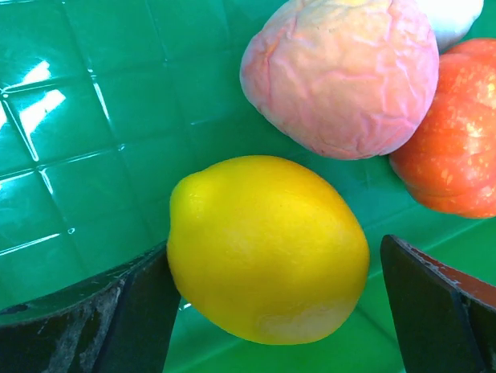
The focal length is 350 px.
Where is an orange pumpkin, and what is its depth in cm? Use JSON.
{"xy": [473, 160], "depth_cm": 14.2}
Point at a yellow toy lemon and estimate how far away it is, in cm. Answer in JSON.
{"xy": [268, 245], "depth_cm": 10.4}
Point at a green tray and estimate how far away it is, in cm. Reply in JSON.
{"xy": [102, 108], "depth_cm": 12.8}
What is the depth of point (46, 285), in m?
0.134
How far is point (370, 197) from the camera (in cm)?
19.0
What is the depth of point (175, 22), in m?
0.131
